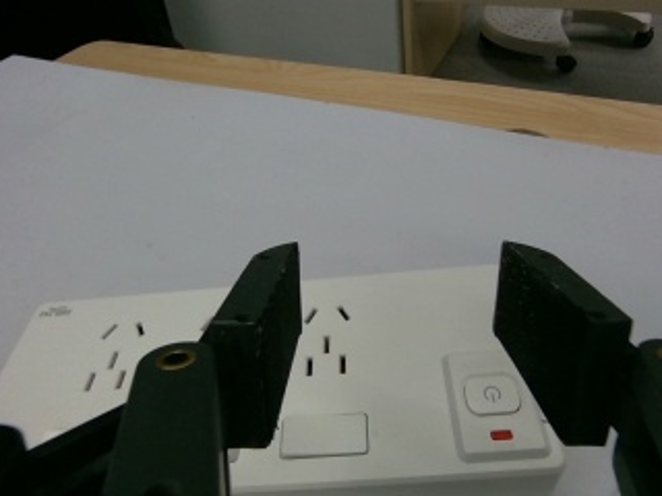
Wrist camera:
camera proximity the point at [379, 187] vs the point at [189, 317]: point at [189, 317]
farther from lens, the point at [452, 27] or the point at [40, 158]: point at [452, 27]
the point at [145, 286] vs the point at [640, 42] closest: point at [145, 286]
